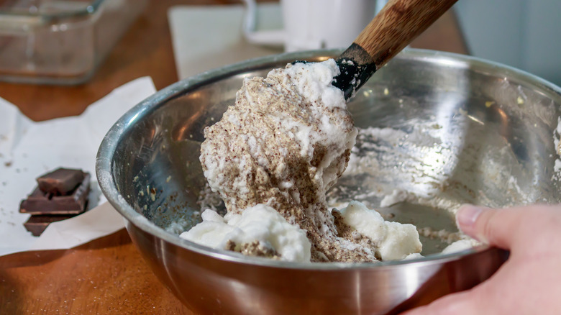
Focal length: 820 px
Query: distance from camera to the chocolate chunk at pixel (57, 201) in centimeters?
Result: 47.6 centimeters
